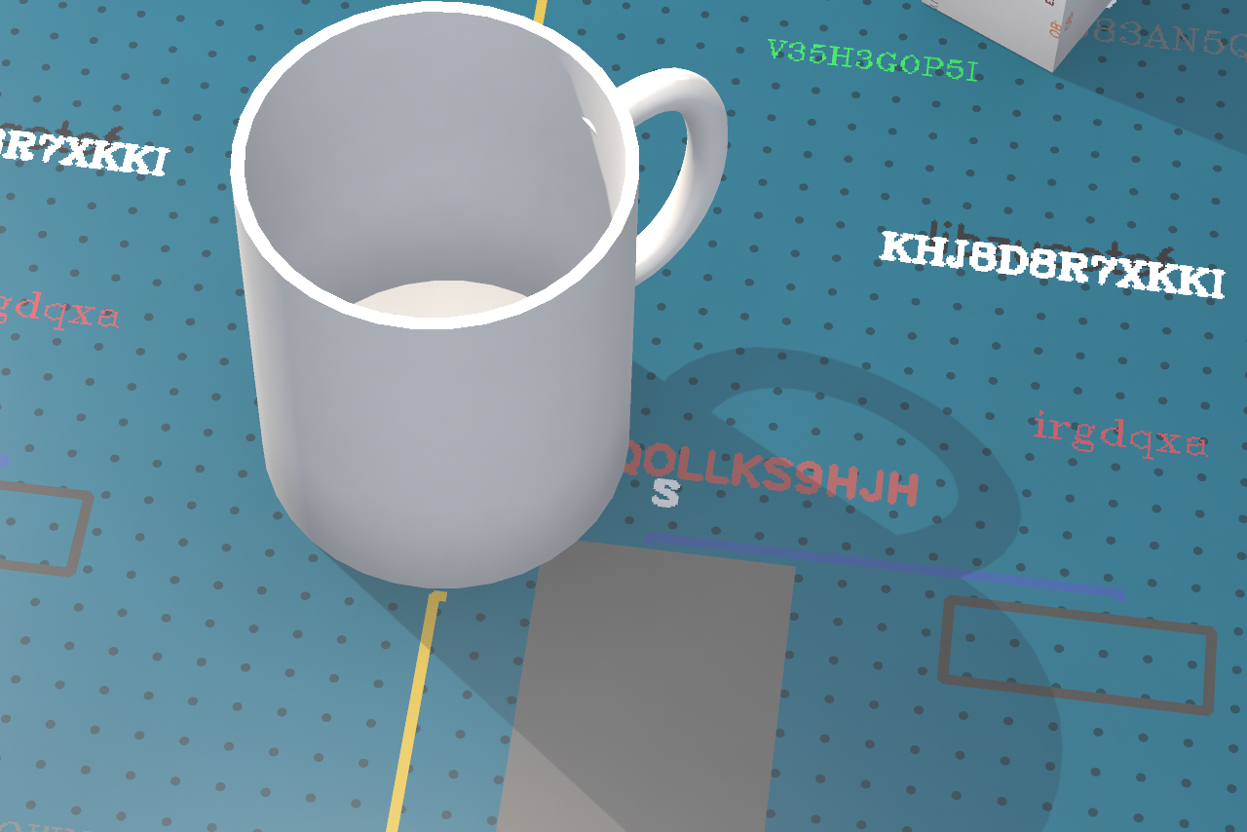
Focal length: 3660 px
Q1. What's the range from the camera to the mug at (449, 222)?
A1. It's roughly 90.3 cm from the lens.

Q2. What's the range from the camera to the spot at (694, 302)?
A2. It's roughly 92.7 cm from the lens.

Q3. What's the range from the camera to the spot at (820, 261)?
A3. It's roughly 93.5 cm from the lens.

Q4. What's the range from the camera to the spot at (948, 652)?
A4. It's roughly 87.4 cm from the lens.

Q5. What's the range from the camera to the spot at (366, 424)?
A5. It's roughly 82.4 cm from the lens.

Q6. What's the range from the camera to the spot at (513, 40)?
A6. It's roughly 83.8 cm from the lens.

